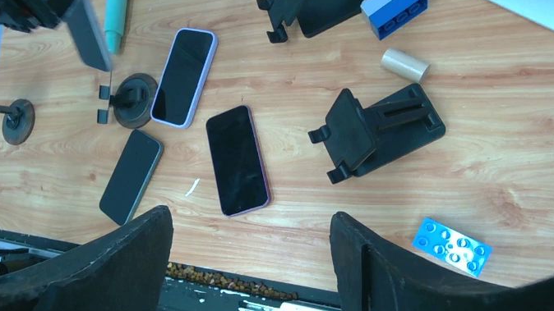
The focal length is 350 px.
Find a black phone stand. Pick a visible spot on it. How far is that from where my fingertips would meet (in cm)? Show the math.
Where the fingertips would meet: pixel (249, 214), depth: about 14.9 cm
Black phone stand: pixel (132, 99), depth: about 56.1 cm
Forward = object depth - fingertip depth = 56.1 - 14.9 = 41.2 cm
Right of the fingertips: about -20.3 cm
Down from the fingertips: about -13.3 cm
Total distance = sqrt(forward^2 + right^2 + down^2) = sqrt(41.2^2 + (-20.3)^2 + (-13.3)^2) = 47.8 cm
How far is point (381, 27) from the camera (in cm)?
42.1
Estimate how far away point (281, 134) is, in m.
0.468
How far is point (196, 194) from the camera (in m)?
0.509
